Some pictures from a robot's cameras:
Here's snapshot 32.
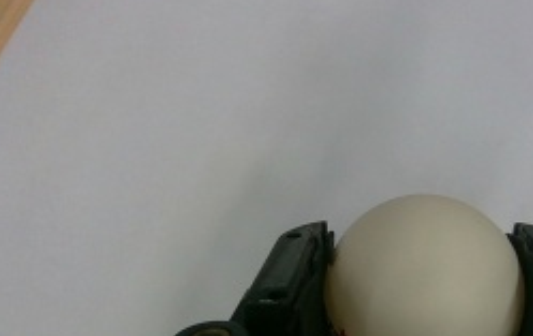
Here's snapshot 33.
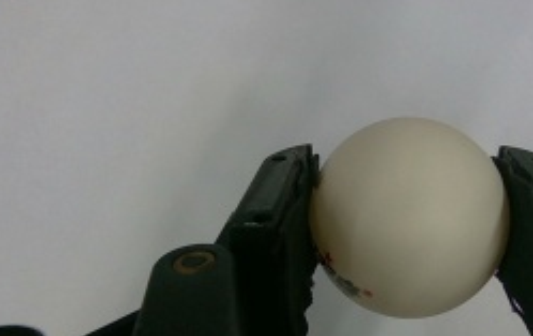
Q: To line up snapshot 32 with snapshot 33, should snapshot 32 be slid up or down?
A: up
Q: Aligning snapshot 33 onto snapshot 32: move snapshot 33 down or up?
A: down
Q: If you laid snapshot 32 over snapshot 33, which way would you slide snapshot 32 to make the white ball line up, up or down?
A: up
